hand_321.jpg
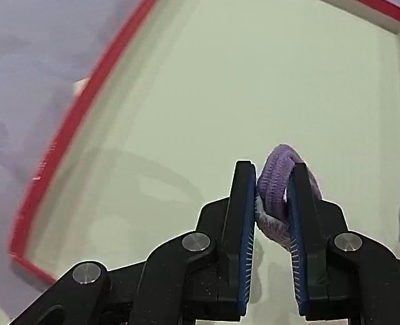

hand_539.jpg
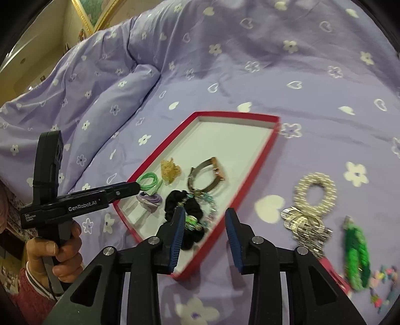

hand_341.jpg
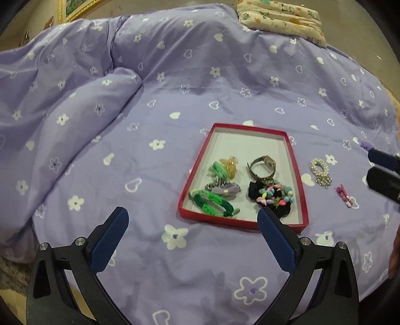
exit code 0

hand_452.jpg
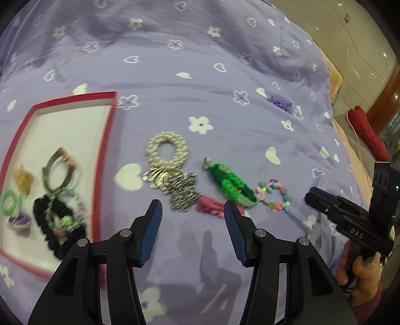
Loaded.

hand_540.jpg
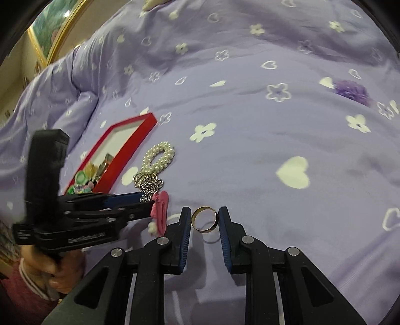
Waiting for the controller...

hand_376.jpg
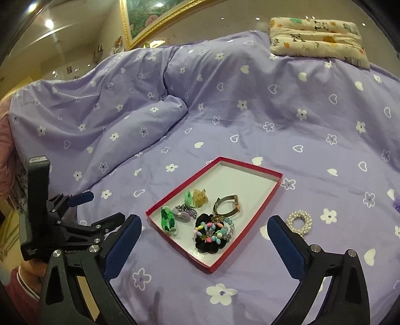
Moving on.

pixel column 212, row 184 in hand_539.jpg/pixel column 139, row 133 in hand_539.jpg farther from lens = pixel column 139, row 133 in hand_539.jpg
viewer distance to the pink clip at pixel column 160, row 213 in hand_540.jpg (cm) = 16
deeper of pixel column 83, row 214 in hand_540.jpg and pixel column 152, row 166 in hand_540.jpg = pixel column 152, row 166 in hand_540.jpg
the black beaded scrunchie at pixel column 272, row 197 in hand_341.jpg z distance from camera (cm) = 23
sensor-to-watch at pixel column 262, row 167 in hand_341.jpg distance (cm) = 31
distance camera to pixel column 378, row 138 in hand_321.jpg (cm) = 23
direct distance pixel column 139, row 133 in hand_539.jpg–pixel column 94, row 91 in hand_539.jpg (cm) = 46
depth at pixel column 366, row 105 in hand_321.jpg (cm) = 24
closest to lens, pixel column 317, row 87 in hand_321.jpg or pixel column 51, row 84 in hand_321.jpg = pixel column 51, row 84 in hand_321.jpg
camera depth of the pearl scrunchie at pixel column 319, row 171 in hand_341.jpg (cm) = 27
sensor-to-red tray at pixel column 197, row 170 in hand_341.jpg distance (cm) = 31
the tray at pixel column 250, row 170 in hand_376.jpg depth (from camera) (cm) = 42
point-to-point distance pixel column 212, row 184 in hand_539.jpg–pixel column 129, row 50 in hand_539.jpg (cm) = 88
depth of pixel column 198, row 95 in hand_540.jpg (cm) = 31
